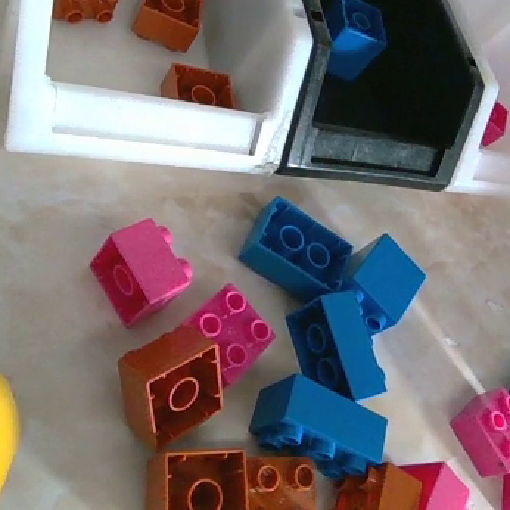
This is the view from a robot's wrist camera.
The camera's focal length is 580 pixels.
* **the blue lego @ (x=301, y=419) major axis length (centimeters):** 5.7
* **the blue lego @ (x=301, y=419) breadth (centimeters):** 2.6
* **measured depth of the blocky pink plastic lego @ (x=137, y=269) (centimeters):** 21.9
* **line length the blue lego @ (x=301, y=419) to the blue brick @ (x=288, y=249) (centimeters):** 7.9
* **the glossy orange-brown lego @ (x=170, y=379) width estimate (centimeters):** 3.7
* **estimated depth of the blue lego @ (x=301, y=419) (centimeters):** 22.5
* **the blue brick @ (x=288, y=249) real width (centimeters):** 5.0
